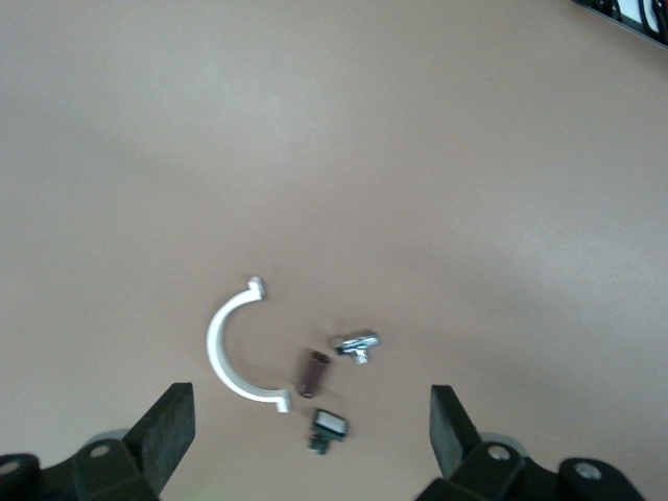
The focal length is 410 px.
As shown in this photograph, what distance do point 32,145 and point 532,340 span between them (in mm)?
752

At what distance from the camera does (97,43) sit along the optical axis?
53.5 centimetres

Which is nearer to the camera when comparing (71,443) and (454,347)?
(454,347)

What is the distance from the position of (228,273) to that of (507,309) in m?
0.393

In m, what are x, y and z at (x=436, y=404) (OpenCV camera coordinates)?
(0.036, 0.055, 0.147)

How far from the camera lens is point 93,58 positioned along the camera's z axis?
0.539 metres

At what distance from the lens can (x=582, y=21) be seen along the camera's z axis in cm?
48.5

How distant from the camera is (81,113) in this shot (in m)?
0.553

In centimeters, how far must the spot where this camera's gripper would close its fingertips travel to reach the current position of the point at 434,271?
41.4

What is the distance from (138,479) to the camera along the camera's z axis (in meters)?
0.088

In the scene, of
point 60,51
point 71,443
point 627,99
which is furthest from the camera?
point 71,443

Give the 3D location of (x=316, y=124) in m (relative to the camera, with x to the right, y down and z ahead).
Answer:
(-0.027, -0.171, 0.531)

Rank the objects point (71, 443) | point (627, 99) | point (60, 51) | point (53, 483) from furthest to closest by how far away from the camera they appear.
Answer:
point (71, 443) → point (60, 51) → point (627, 99) → point (53, 483)

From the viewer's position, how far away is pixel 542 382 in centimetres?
56.5

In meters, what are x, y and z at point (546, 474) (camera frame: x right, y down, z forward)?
(0.055, 0.058, 0.105)

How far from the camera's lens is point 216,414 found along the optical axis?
2.021 ft

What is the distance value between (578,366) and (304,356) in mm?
385

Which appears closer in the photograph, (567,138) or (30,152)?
(567,138)

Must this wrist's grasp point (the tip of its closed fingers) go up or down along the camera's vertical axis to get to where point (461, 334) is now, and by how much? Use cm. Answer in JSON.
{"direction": "down", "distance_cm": 4.9}

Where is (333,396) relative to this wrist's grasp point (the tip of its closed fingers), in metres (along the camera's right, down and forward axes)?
(0.005, 0.146, 0.431)

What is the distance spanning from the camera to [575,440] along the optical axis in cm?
57.7

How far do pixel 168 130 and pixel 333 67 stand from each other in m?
0.238

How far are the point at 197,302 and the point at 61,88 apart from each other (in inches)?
13.68

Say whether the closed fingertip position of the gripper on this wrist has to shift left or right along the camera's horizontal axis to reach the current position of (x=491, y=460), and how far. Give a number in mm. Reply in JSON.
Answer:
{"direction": "right", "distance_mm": 49}

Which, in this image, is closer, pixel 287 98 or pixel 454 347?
pixel 287 98

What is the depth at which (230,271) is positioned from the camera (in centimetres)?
57.5

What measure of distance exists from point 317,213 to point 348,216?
41 millimetres
